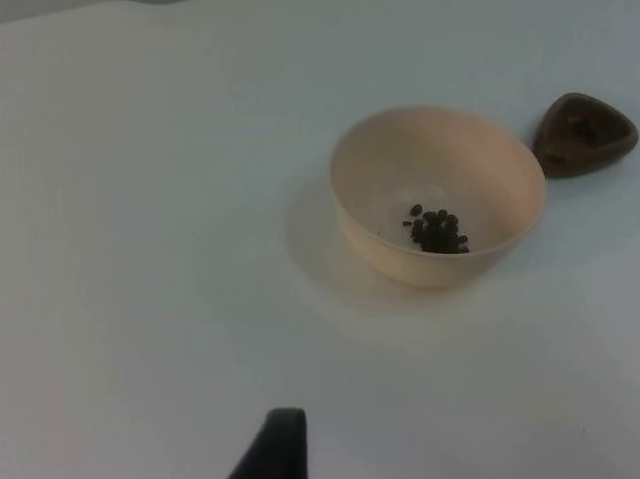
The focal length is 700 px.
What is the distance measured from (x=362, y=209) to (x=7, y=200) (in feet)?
0.87

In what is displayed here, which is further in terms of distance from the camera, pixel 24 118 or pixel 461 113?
pixel 24 118

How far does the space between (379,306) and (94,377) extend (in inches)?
7.47

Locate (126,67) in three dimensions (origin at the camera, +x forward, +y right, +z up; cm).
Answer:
(65.1, -17.5, 15.6)

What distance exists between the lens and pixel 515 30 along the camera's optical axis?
2.367 ft

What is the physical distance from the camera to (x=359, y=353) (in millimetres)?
456

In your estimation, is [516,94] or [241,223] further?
[516,94]

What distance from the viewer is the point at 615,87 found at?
0.66m

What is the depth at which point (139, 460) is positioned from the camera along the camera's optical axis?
1.317 ft

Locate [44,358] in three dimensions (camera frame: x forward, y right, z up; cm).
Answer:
(44.3, -17.2, -7.5)

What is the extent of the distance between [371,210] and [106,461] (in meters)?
0.25

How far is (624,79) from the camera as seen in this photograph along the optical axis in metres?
0.67

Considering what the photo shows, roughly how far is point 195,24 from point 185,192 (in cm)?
23.3

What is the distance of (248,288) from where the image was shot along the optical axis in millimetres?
487

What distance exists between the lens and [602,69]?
0.68 meters

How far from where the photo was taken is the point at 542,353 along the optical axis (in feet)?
1.51

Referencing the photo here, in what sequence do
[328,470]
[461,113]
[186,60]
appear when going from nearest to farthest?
[328,470]
[461,113]
[186,60]

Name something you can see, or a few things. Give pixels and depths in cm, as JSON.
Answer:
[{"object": "bowl", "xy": [414, 163], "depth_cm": 53.7}]
